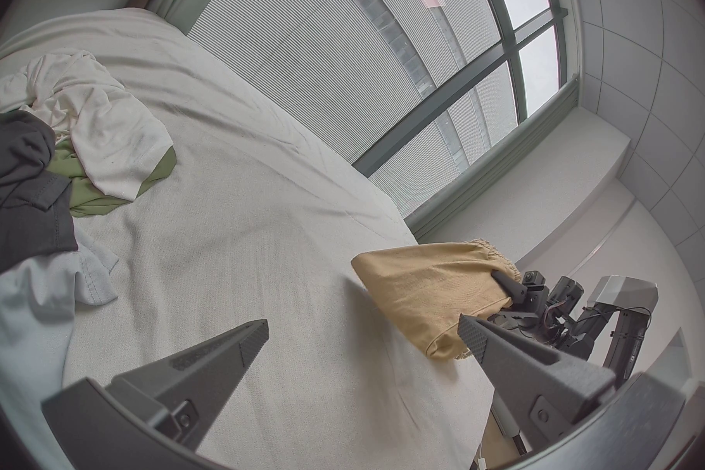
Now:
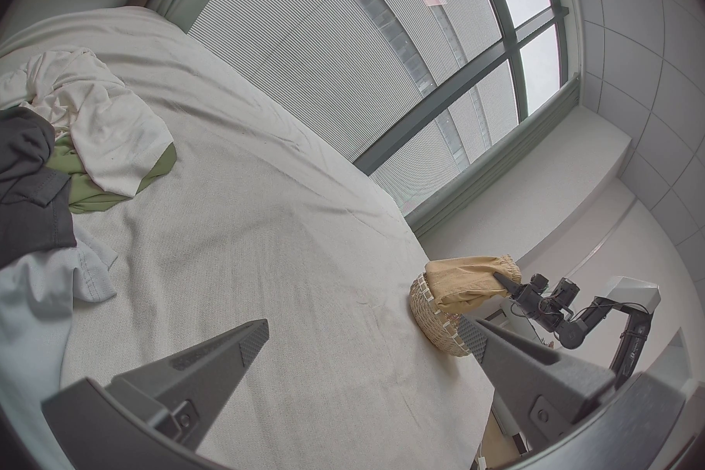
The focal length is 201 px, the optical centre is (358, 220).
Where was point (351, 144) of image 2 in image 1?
[351, 145]
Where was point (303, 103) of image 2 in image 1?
[302, 105]
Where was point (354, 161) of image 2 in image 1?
[353, 163]
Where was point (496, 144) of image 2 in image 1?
[495, 146]
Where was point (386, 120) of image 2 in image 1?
[385, 121]
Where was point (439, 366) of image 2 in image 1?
[438, 368]
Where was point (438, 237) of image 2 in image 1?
[438, 239]
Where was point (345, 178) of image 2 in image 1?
[344, 181]
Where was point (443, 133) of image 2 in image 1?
[443, 135]
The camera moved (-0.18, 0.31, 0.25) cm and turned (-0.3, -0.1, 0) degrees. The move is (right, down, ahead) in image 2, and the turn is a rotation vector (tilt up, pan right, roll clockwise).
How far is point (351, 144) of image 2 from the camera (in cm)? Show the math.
Match in image 1: (351, 145)
Lens distortion: small
Without the rotation = (351, 145) rotated by (0.3, 0.1, 0) degrees = (351, 144)
Disparity in x = 351 - 351 = 0 px, too small to triangulate
Estimated depth: about 133.8 cm
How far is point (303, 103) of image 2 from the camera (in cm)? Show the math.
Match in image 1: (302, 105)
Lens distortion: too large to triangulate
Estimated depth: about 102.8 cm
